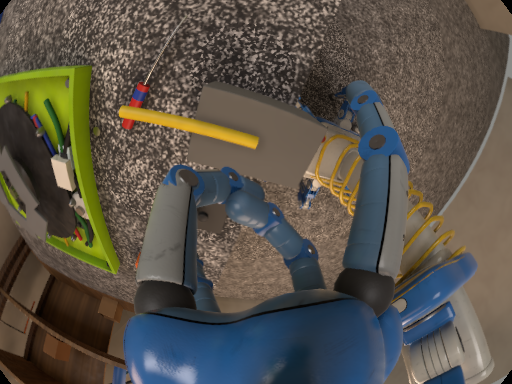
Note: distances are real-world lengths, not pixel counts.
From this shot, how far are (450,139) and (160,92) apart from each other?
2.249 metres

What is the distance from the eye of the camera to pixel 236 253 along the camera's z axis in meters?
1.712

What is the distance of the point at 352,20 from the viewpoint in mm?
629

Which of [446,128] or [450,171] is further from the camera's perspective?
[450,171]

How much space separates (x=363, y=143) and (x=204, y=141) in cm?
19.2

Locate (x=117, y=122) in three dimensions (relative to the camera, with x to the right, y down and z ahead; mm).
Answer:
(-264, -132, 272)

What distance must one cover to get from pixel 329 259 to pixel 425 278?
75.98 inches

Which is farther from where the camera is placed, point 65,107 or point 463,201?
point 463,201

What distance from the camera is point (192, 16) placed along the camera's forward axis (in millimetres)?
185

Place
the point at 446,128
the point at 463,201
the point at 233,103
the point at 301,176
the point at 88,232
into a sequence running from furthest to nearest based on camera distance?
the point at 463,201
the point at 446,128
the point at 88,232
the point at 301,176
the point at 233,103

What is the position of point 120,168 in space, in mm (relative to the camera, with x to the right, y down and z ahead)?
(-293, -51, 331)

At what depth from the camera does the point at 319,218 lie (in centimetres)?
150.4

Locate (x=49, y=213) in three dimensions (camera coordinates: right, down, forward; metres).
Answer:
(-0.672, 0.070, 0.339)

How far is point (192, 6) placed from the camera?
0.571 feet

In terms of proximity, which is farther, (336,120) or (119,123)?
(336,120)

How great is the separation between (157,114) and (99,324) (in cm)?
229.0

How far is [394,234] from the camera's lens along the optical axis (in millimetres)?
40

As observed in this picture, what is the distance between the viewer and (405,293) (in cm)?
22.3

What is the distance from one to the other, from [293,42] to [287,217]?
1329 millimetres

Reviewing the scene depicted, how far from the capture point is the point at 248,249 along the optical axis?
66.30 inches

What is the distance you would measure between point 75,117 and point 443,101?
209.6cm

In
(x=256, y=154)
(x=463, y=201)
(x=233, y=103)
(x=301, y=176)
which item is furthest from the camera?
(x=463, y=201)

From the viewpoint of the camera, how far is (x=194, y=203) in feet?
0.229
